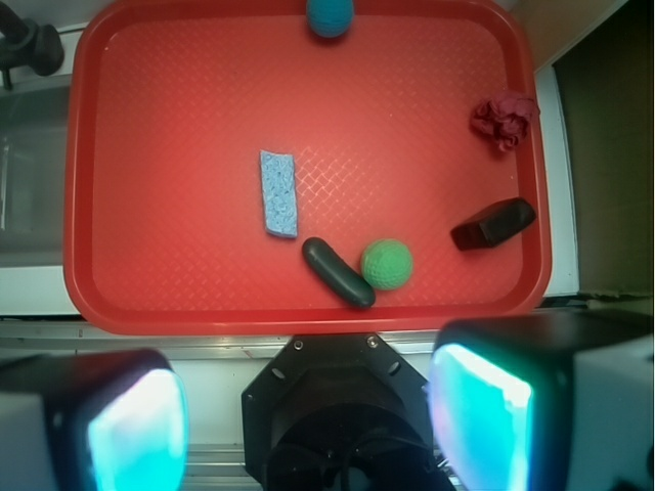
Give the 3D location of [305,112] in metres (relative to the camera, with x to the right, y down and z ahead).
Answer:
(-0.005, -0.124, 0.300)

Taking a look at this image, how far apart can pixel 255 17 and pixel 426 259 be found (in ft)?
0.894

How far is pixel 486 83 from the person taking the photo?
1.011ft

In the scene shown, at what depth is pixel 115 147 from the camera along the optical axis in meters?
0.293

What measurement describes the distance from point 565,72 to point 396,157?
7.80 inches

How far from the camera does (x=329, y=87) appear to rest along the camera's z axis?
0.993 ft

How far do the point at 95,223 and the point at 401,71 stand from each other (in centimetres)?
30.9

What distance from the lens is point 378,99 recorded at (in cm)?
30.4

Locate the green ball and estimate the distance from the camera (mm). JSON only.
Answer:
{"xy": [388, 265], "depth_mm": 258}

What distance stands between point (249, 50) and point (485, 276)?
0.969ft

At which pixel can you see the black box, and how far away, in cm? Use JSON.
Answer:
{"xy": [493, 223], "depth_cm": 25.4}

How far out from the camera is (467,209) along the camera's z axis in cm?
29.8

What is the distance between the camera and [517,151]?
0.991ft

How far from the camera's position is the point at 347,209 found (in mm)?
295

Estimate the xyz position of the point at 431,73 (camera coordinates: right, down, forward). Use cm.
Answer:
(11.2, -16.6, 30.7)

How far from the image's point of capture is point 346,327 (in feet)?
0.889
